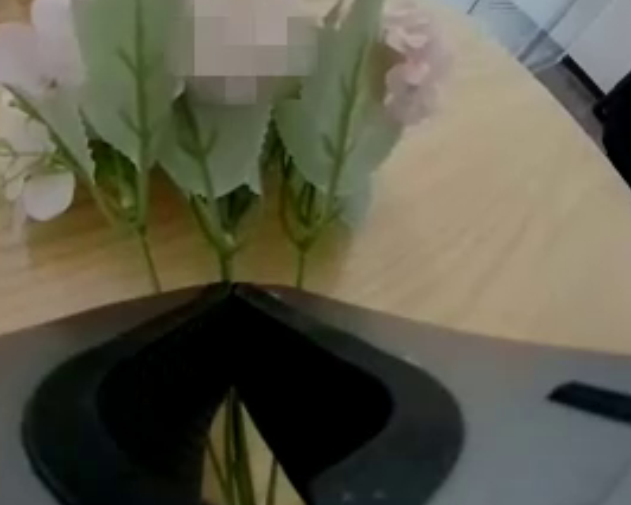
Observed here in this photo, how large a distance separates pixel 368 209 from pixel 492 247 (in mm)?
83

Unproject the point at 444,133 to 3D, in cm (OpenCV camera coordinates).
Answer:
(9.2, -7.6, 24.0)

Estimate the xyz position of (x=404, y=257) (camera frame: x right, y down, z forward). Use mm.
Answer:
(43, 3, 185)

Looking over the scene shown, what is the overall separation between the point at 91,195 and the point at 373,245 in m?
0.13

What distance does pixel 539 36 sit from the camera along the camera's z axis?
1367mm

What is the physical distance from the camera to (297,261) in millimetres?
161

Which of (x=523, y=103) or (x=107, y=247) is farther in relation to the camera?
(x=523, y=103)

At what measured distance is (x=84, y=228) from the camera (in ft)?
0.41

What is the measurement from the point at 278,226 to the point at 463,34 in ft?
1.10

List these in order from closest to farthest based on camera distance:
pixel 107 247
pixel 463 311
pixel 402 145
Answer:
pixel 107 247, pixel 463 311, pixel 402 145

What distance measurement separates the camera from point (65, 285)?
0.380ft

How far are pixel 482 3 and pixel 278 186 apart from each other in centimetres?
99.2

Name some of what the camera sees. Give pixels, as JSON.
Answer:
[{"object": "blooms", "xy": [207, 60]}]

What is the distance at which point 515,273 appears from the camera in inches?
8.40

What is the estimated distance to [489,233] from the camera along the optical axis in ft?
0.71

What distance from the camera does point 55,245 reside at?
0.12 metres

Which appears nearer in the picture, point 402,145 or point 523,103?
point 402,145

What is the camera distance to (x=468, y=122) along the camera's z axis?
0.851 feet
